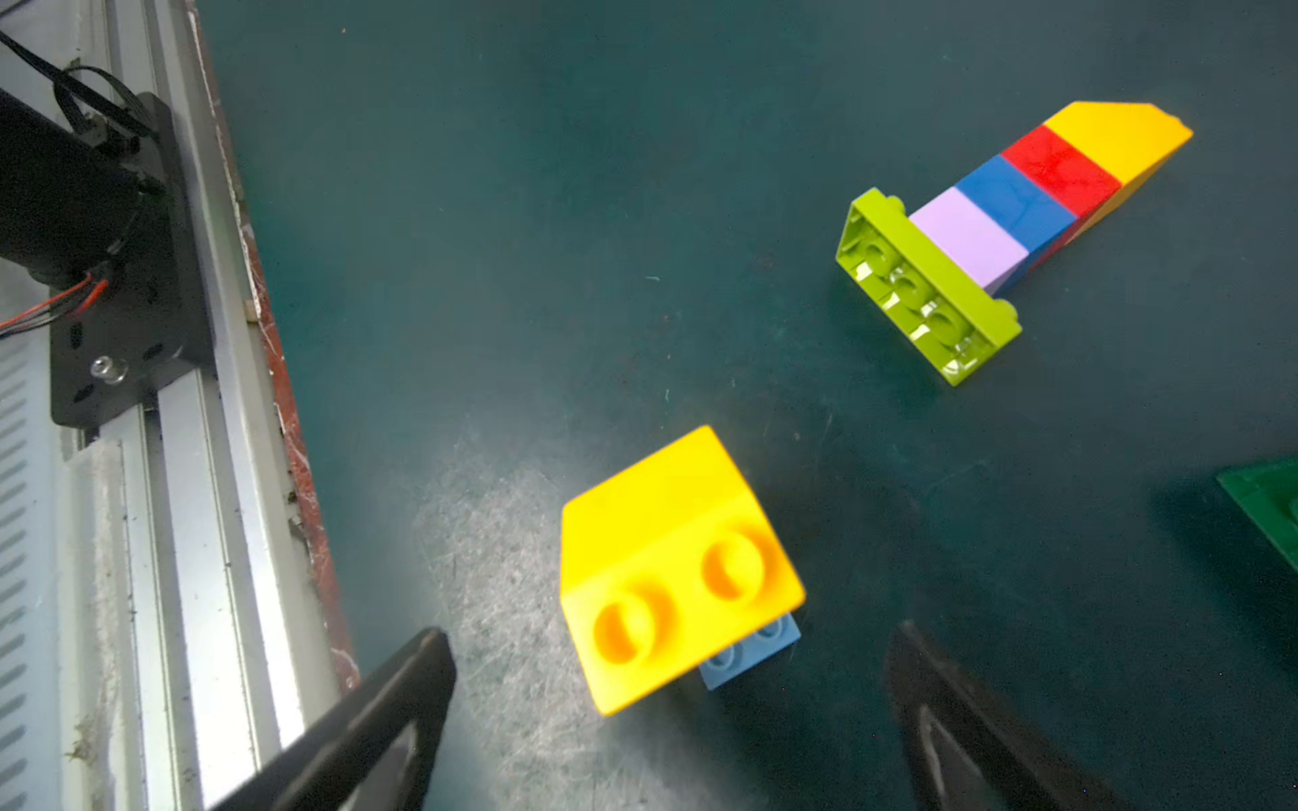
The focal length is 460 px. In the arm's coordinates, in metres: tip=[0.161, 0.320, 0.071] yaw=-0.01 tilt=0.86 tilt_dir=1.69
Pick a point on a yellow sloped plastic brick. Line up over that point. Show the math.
Yellow sloped plastic brick: at (678, 576)
Spot straight below the gripper: (661, 658)
Gap right in the image ~ 0.005 m
Gap up in the image ~ 0.015 m
Image right, in the arm's axes = (cos(yaw), sin(yaw)) = (cos(-0.01), sin(-0.01)) = (1.000, -0.010)
Image up, in the arm's axes = (-sin(yaw), cos(yaw)) = (0.010, 1.000)
Move = gap right * image right + gap up * image up = 0.005 * (1.000, -0.010) + 0.015 * (0.010, 1.000) = (0.005, 0.015) m
Goal = tip + move = (0.161, 0.320) + (0.005, 0.015) = (0.166, 0.335) m
Distance to move = sqrt(0.005**2 + 0.015**2) = 0.016 m
Lined up before moving (within 0.02 m)? 0.016 < 0.02, so yes
